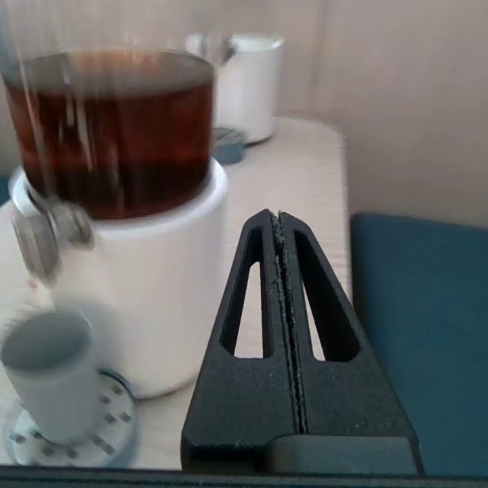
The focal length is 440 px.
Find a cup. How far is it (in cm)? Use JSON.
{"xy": [47, 351], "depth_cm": 39.5}
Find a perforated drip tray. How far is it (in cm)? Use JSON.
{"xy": [104, 451], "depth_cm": 39.6}
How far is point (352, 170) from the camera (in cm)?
141.1
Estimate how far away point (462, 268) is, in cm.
123.3
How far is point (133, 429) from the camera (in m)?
0.43
